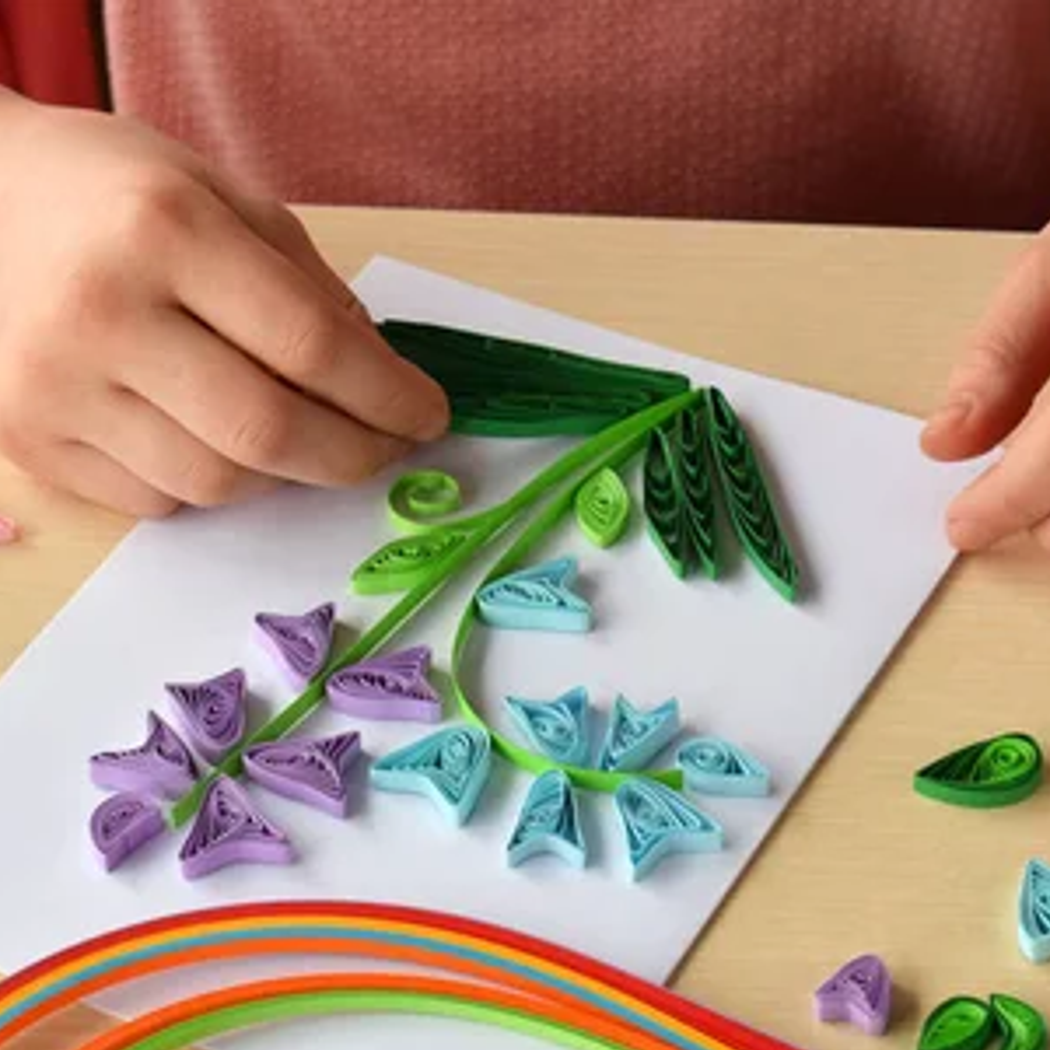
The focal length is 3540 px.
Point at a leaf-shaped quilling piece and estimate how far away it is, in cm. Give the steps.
Pixel: (750, 498)
Endpoints: (708, 390), (789, 600)
Span in pixels = sqrt((789 - 708)^2 + (600 - 390)^2) = 225 px
Physical span: about 4.7 cm
Depth = focal length * physical span / span in pixels = 3540 * 4.7 / 225 = 73.9 cm
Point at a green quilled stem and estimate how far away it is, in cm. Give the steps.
Pixel: (435, 582)
Endpoints: (169, 813), (687, 393)
Span in pixels = sqrt((687 - 169)^2 + (813 - 393)^2) = 667 px
Physical span: about 13.9 cm
Depth = focal length * physical span / span in pixels = 3540 * 13.9 / 667 = 73.8 cm
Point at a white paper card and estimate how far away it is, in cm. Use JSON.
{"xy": [393, 848], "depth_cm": 68.4}
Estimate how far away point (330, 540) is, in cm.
73.9
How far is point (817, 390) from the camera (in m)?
0.765
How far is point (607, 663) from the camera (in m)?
0.715
